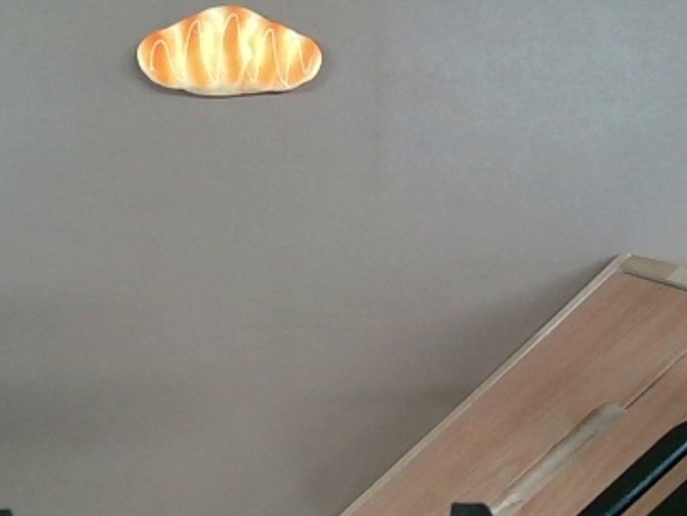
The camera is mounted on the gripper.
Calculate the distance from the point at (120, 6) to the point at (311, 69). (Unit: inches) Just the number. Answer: 5.8
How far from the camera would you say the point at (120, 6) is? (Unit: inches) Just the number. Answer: 20.6
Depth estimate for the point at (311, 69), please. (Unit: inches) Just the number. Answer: 20.7
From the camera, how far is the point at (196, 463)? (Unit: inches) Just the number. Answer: 22.8
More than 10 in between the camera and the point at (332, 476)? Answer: yes
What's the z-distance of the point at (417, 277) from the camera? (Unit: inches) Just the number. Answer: 22.8
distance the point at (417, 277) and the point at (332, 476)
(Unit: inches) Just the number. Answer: 6.9
